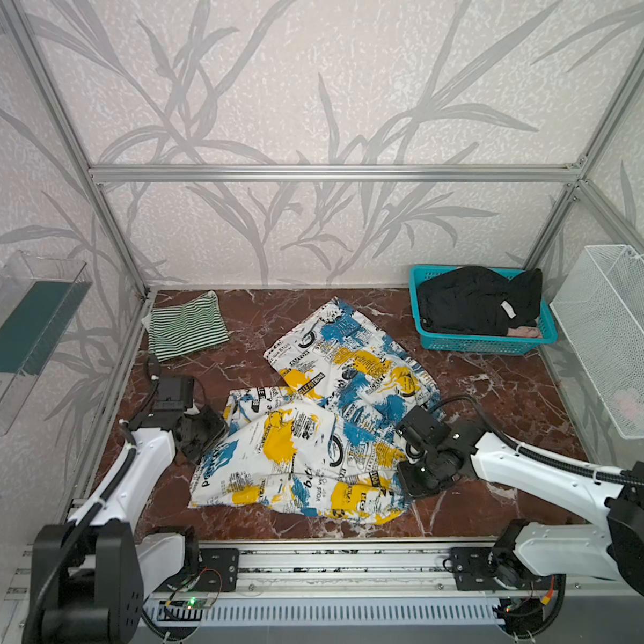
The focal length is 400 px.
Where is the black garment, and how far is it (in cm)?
(457, 300), 107.9 cm
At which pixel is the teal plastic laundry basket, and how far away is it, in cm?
(516, 342), 102.7 cm
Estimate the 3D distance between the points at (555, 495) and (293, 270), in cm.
90.4
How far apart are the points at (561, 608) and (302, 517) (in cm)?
49.2
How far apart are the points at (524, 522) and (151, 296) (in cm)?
113.6
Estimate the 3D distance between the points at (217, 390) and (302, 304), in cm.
36.8
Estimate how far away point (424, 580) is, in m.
0.743
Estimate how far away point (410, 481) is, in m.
0.738
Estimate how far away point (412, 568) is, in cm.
76.5
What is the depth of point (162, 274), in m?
1.244
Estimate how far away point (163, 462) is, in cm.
57.7
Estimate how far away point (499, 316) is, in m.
1.036
